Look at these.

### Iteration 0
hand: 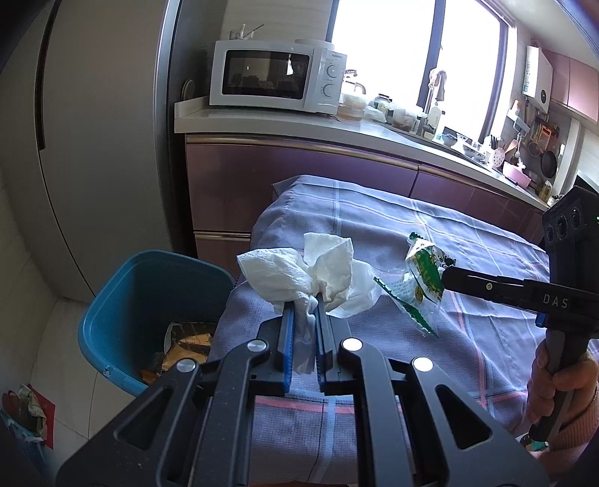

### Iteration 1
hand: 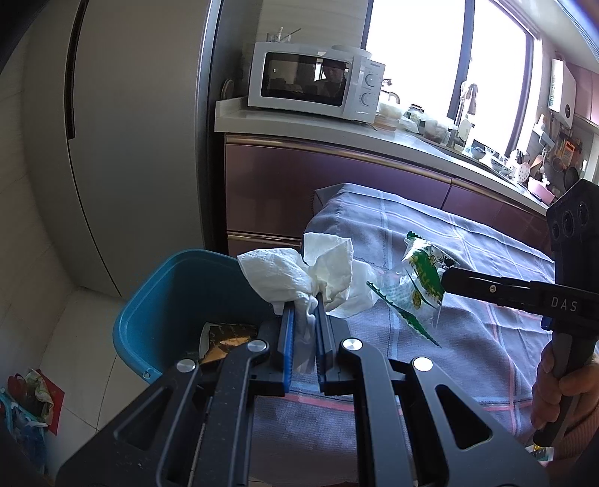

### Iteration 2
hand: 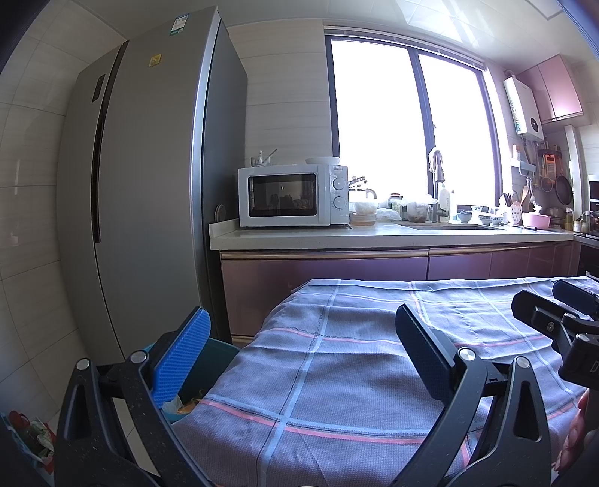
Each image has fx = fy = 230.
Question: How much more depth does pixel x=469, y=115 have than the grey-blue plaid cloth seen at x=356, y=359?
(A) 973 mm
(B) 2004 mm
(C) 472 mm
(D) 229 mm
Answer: (A) 973 mm

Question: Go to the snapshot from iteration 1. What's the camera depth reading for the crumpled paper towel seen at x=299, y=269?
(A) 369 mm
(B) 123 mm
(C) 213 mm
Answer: (B) 123 mm

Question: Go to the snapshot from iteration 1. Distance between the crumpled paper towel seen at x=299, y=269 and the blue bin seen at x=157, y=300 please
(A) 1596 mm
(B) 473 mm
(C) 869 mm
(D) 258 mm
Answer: (D) 258 mm

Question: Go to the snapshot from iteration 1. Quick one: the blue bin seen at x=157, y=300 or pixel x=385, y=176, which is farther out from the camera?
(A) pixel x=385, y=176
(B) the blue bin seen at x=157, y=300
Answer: (A) pixel x=385, y=176

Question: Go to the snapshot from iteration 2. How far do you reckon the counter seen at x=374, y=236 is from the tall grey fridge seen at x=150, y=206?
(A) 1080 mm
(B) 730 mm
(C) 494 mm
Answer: (B) 730 mm

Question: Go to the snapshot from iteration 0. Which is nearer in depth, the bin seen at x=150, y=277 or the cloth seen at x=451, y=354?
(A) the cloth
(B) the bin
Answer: (A) the cloth

